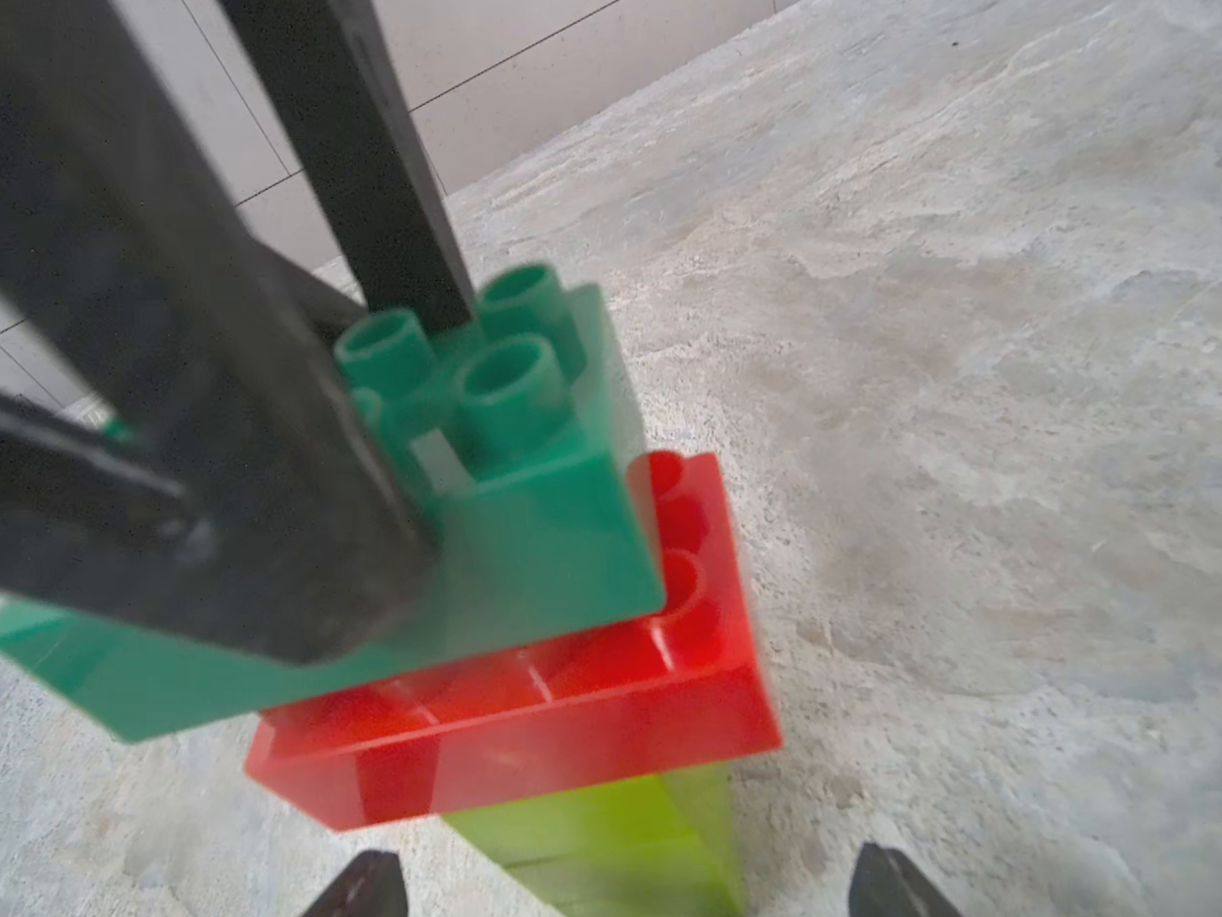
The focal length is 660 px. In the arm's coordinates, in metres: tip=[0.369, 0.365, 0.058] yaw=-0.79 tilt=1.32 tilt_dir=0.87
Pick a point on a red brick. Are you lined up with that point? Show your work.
Red brick: pixel (576, 731)
Going straight down, the gripper lands at: (627, 875)
Gap right in the picture ≈ 0.005 m (measured in the arm's xy plane; from this camera angle, the point appears left of the landing spot)
Gap up in the picture ≈ 0.002 m
Picture right, in the arm's axes = (cos(yaw), sin(yaw)) = (cos(-0.79), sin(-0.79)) = (0.704, -0.710)
Picture up, in the arm's axes = (-sin(yaw), cos(yaw)) = (0.710, 0.704)
Move = gap right * picture right + gap up * picture up = 0.005 * (0.704, -0.710) + 0.002 * (0.710, 0.704) = (0.005, -0.002) m
New position = tip + move = (0.369, 0.365) + (0.005, -0.002) = (0.374, 0.363) m
Distance to move = sqrt(0.005^2 + (-0.002)^2) = 0.005 m
Lined up (within 0.02 m)? 0.005 < 0.02, so yes
